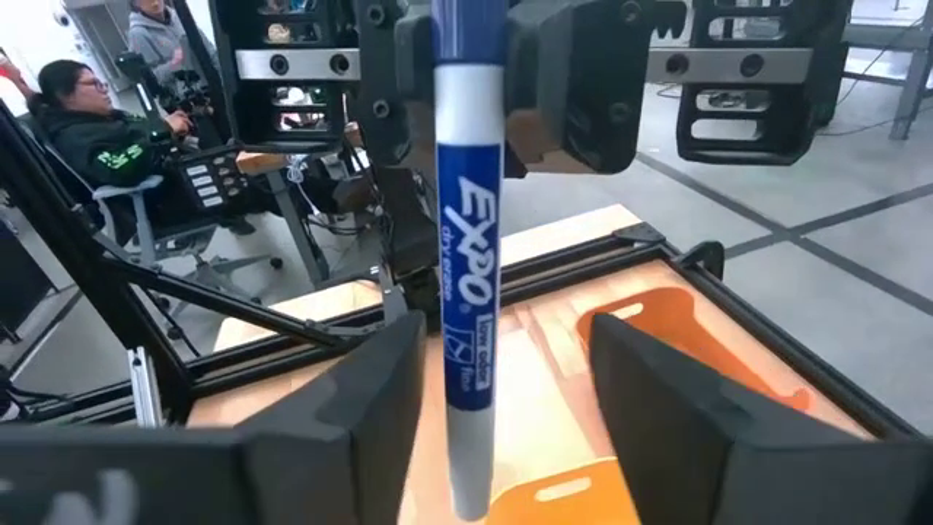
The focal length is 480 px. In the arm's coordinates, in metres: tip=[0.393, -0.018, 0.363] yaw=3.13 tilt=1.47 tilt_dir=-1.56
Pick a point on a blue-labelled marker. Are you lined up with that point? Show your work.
Blue-labelled marker: pixel (467, 263)
Where the gripper would land if lowered straight down: (509, 340)
Error right in the image ≈ -0.005 m
Error up in the image ≈ -0.005 m (as if seen from straight overhead; perspective puts the point's pixel above the landing spot)
Image right, in the arm's axes = (cos(yaw), sin(yaw)) = (cos(3.13), sin(3.13)) = (-1.000, 0.012)
Image up, in the arm's axes = (-sin(yaw), cos(yaw)) = (-0.012, -1.000)
Move = error right × image right + error up × image up = -0.005 × (-1.000, 0.012) + (-0.005) × (-0.012, -1.000) = (0.005, 0.005) m
New position = tip + move = (0.393, -0.018) + (0.005, 0.005) = (0.398, -0.013) m
Distance to move = √(0.005² + 0.005²) = 0.007 m
Lined up (within 0.02 m)? 0.007 < 0.02, so yes
